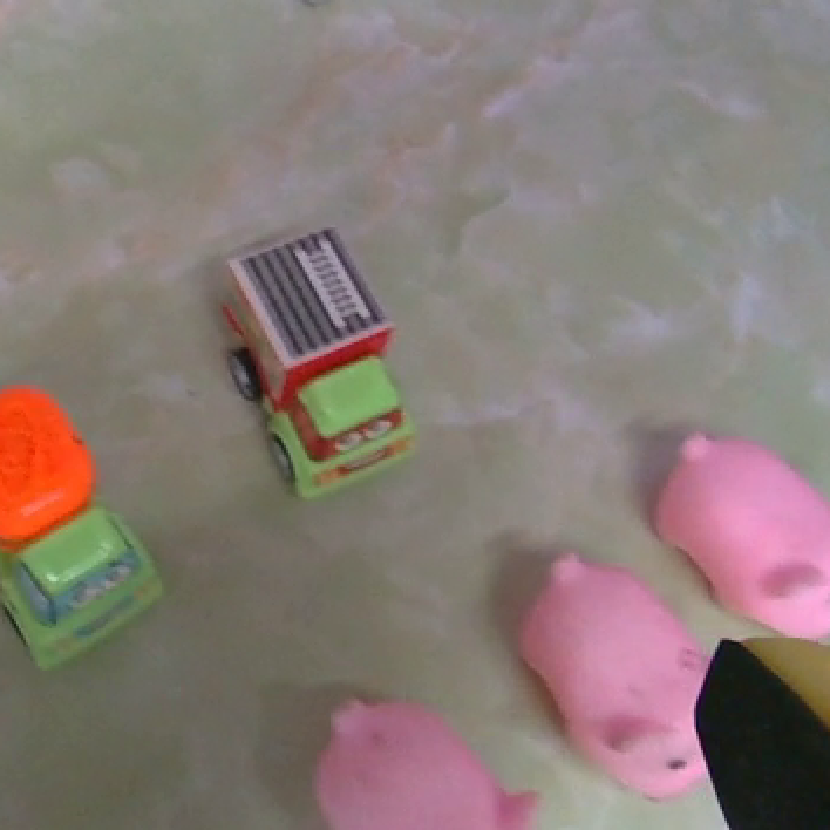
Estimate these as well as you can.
in this photo, which way does the pink pig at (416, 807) have to slide to end up at the orange-topped truck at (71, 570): right or left? left
Moving forward 0.6 inches, would the gripper's fingertips go farther than the pink pig? no
Which vertical direction in the frame gets the orange-topped truck over to the pink pig? down
